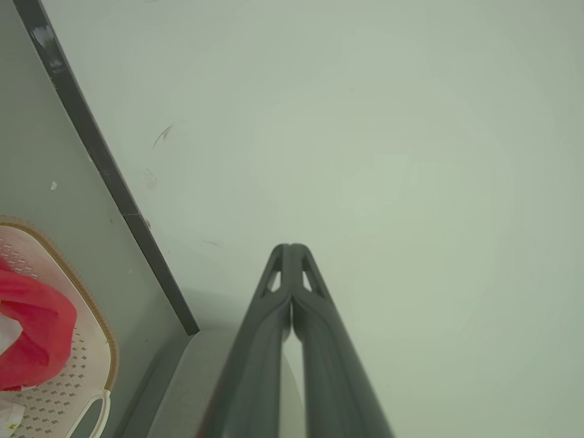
Prompt: How far off is the spot at pixel (163, 74) from whoever took this picture? Answer in mm. A rough figure will do.
Response: 524

Prompt: Give me the depth of the spot at pixel (213, 305). Answer in mm. A rough figure will do.
Response: 822

Prompt: Is the separation between the spot at pixel (565, 148) and the camera under 1100 millimetres?
Response: yes

Prompt: Work out whether the spot at pixel (148, 110) or the spot at pixel (410, 281) is the more distant one.
Response: spot at pixel (410, 281)

Prompt: Depth estimate for the spot at pixel (5, 148), please. Answer in mm. A rough figure will do.
Response: 453

Prompt: How far back from the lens is the spot at pixel (515, 323)? Answer in mm. A rough figure will do.
Response: 708

Prompt: What is the Euclidean distance between the spot at pixel (163, 74) and the spot at pixel (515, 323)? Answer in mm. A rough figure will do.
Response: 960

